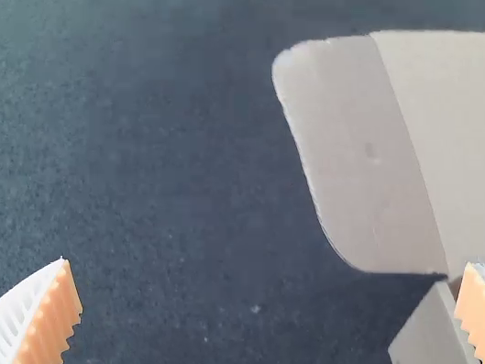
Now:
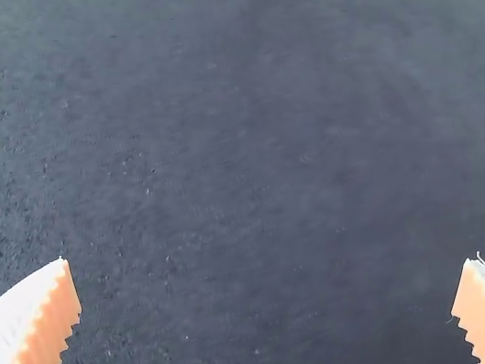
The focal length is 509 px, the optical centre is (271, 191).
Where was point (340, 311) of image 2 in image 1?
[290, 214]
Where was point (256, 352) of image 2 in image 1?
[221, 243]
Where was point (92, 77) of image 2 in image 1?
[104, 83]
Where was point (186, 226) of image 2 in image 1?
[171, 165]
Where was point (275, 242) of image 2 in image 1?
[237, 170]
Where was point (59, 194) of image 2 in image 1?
[80, 154]
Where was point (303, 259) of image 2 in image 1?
[259, 179]
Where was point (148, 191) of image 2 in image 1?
[144, 146]
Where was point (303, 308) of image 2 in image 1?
[259, 212]
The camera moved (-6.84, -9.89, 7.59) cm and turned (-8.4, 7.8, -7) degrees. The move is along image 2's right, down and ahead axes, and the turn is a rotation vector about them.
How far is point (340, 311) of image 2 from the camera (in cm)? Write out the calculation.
Same point in image 1: (290, 214)
Lens distortion: small
With the camera's turn undone = (290, 214) rotated by (8.4, -7.8, 7) degrees = (222, 137)
Shift in y = 137 - 311 = -174 px
Pixels from centre = 137 - 191 = -54 px
Depth = (focal length * move down - pixels from centre * move ahead) / shift = (509 * (-9.89) - (-54) * 7.59) / (-174) = (-5034.01 - (-409.86)) / (-174) = -4624.15 / (-174) = 26.6 cm
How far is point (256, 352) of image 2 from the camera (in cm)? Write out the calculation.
Same point in image 1: (221, 243)
Lens distortion: too large to triangulate
Depth by eye ≈ 23.8 cm
